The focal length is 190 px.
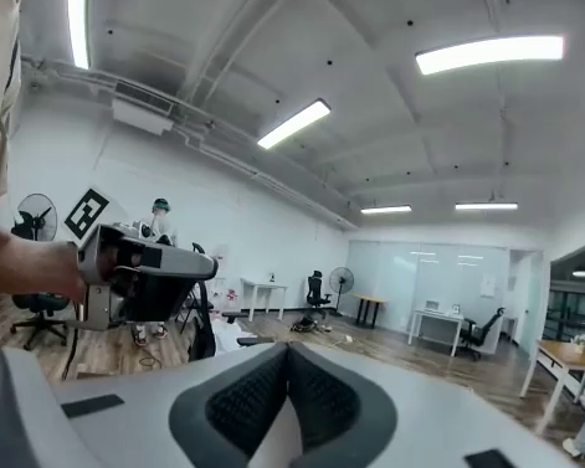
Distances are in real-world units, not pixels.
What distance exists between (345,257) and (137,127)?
5.877m

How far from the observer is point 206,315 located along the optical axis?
990 millimetres

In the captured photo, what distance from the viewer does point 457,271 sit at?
3.332 metres

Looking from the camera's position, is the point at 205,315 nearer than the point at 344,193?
Yes

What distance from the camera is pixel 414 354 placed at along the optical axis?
2527mm

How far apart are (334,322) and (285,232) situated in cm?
244.2

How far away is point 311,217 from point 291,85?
10.350ft

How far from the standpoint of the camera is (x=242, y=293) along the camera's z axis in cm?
359.0

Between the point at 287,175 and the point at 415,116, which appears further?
the point at 287,175

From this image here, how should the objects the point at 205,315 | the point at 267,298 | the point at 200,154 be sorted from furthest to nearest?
the point at 267,298 → the point at 200,154 → the point at 205,315

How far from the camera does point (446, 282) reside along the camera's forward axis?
11.288ft

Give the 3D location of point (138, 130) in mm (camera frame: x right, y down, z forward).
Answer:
(-2528, -1770, 2412)

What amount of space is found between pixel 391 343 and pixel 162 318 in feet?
13.350

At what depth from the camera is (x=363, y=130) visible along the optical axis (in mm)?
3047

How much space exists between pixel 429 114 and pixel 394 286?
3.790m

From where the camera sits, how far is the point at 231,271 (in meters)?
3.459

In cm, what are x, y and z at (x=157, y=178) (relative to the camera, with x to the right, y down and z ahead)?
(-222.9, -96.7, 267.4)

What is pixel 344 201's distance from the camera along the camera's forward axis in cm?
553.9

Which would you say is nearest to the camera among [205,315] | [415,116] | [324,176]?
[205,315]

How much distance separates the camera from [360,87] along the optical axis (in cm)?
221.5

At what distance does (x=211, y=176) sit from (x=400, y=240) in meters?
4.690

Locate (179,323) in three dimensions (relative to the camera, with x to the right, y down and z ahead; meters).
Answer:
(-1.715, 1.322, 2.373)

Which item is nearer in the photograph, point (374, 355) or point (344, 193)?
point (374, 355)
